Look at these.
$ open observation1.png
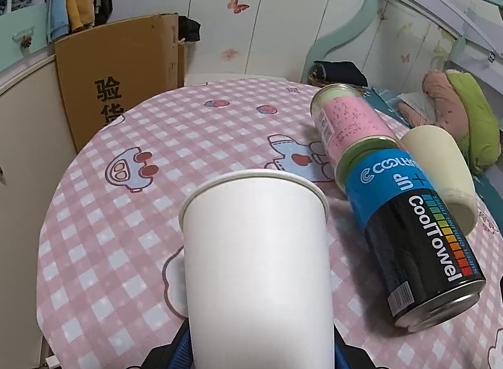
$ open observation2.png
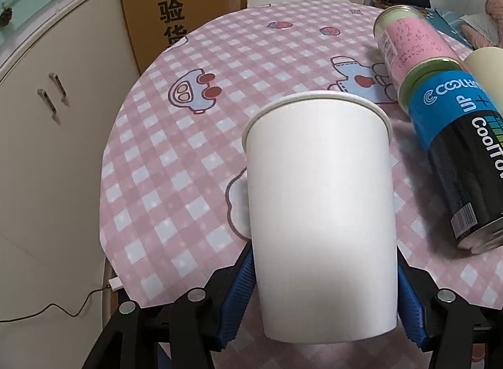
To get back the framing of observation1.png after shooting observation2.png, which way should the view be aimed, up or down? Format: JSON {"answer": "up"}
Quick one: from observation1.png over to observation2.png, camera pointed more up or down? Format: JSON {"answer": "down"}
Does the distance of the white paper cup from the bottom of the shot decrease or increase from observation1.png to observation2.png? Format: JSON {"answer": "increase"}
